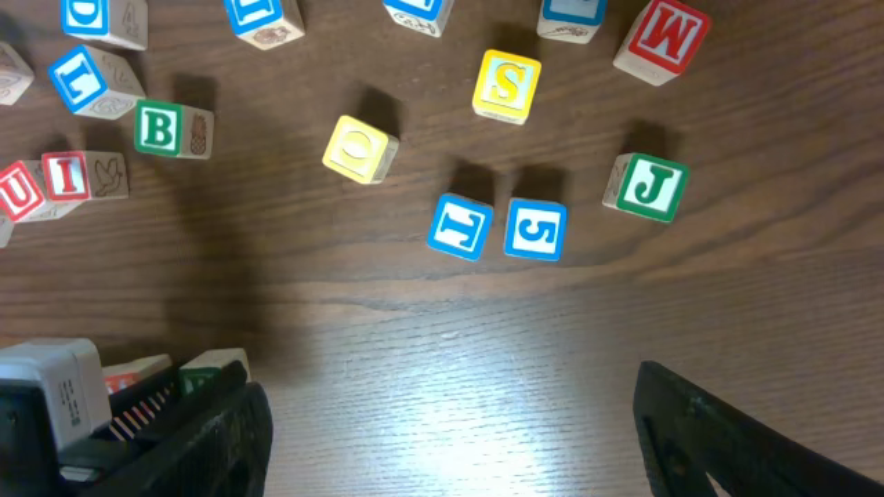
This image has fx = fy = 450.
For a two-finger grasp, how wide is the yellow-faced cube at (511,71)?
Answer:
A gripper closing on the yellow-faced cube at (511,71) needs an opening of about 3.0 cm.
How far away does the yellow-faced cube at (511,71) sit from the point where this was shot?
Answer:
In camera coordinates, the yellow-faced cube at (511,71) has a depth of 22.8 cm.
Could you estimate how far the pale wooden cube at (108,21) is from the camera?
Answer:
From the viewpoint of this photo, the pale wooden cube at (108,21) is 25.4 cm away.
